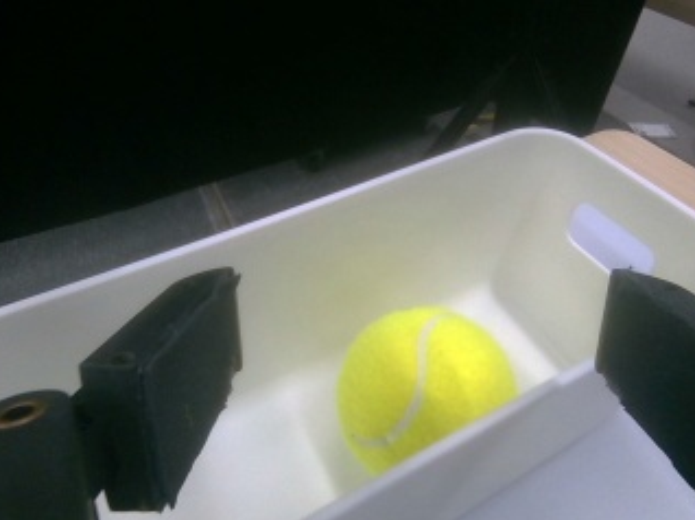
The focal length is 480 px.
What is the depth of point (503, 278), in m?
0.251
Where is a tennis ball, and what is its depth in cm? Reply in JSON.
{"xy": [425, 374], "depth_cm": 15.9}
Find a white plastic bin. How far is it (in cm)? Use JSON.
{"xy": [488, 232], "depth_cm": 22.7}
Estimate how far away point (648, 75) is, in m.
1.926
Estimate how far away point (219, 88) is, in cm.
102.4
